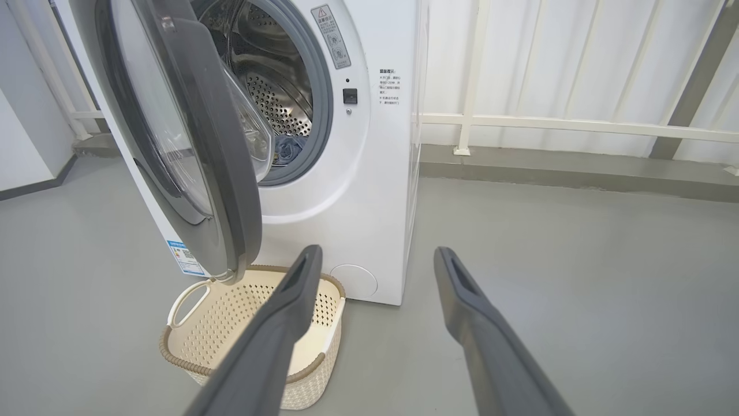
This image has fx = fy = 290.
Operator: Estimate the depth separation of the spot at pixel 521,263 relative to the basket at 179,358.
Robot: around 11 in
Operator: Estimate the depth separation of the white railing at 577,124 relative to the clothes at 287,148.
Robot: around 16 in
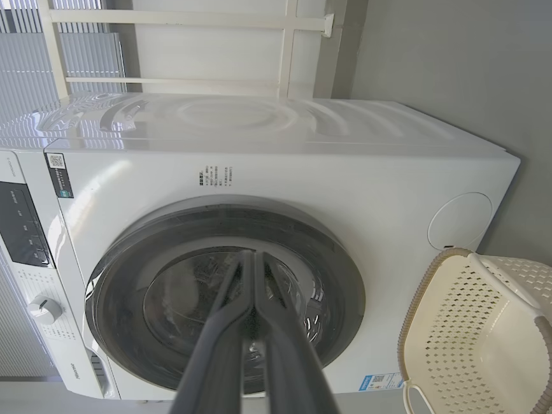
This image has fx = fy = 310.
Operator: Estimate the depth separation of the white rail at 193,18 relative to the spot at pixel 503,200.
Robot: around 16 in
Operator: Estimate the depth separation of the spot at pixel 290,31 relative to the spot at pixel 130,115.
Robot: around 18 in
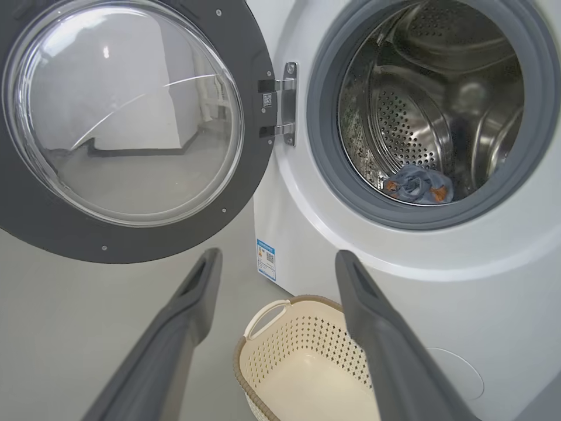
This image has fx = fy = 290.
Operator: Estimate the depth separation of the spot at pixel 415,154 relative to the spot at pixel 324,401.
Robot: around 8 in
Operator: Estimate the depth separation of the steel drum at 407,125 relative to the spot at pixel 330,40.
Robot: around 11 in
